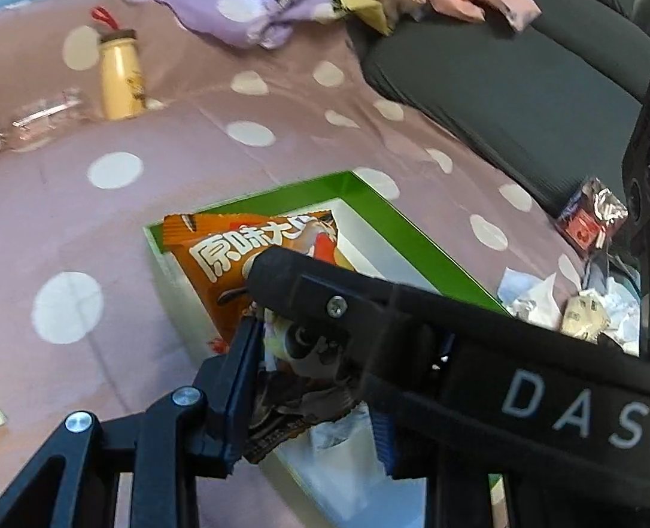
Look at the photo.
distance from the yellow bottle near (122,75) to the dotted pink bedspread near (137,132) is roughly 10.2 cm
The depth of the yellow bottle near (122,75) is 42.2 cm.
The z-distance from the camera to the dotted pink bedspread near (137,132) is 42.7 cm.
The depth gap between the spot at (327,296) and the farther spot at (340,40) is 60.8 cm.
